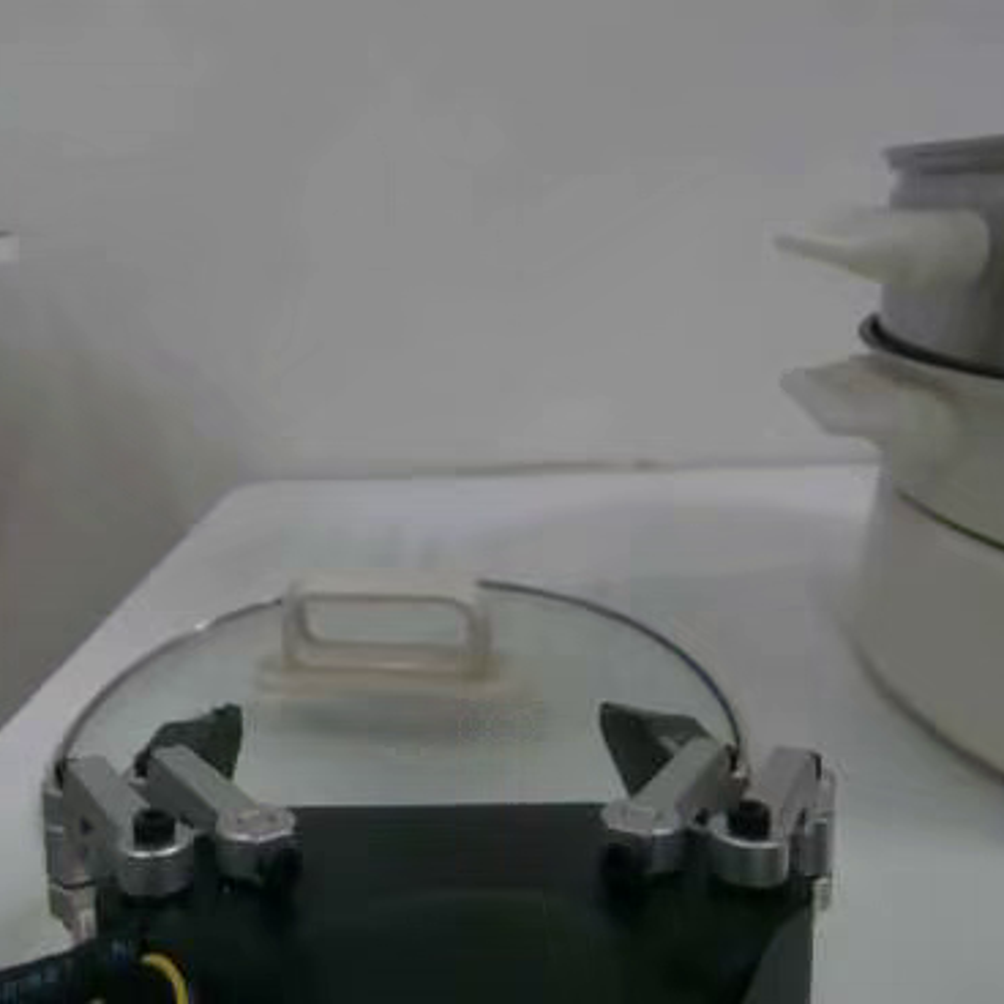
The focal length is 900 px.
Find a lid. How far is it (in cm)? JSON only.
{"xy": [418, 686], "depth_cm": 36.7}
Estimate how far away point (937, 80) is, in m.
0.582
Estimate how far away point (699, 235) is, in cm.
63.7
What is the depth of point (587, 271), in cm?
65.6
